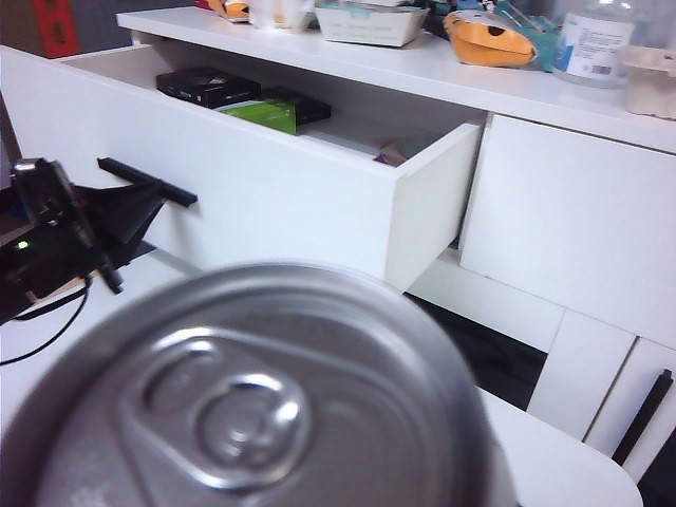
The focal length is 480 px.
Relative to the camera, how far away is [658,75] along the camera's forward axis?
415mm

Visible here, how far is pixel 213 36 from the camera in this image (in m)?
0.651

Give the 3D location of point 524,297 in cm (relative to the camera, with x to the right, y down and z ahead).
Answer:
(20.9, 5.3, 55.8)

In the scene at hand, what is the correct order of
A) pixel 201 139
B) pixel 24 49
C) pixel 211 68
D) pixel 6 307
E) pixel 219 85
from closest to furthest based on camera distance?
pixel 6 307
pixel 201 139
pixel 219 85
pixel 211 68
pixel 24 49

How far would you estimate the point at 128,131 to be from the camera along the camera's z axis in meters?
0.511

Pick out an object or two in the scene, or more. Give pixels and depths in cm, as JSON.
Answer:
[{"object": "black box", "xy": [206, 86], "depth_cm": 68.4}, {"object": "green box", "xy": [277, 111], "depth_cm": 64.8}, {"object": "handle", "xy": [149, 183], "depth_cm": 49.4}]

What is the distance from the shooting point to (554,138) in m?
0.466

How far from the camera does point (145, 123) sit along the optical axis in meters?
0.491

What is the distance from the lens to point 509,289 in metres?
0.565

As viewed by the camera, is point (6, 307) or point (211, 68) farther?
point (211, 68)

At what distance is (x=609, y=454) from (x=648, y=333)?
18.5cm

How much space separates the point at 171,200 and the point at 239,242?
3.33 inches

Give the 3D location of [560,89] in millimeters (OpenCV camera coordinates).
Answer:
(225, -170, 504)

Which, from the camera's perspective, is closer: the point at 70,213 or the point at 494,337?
the point at 70,213

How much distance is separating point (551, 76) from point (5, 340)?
726mm

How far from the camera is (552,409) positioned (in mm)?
603

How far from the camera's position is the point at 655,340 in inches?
19.49

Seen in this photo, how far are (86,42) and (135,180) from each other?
1.257 m
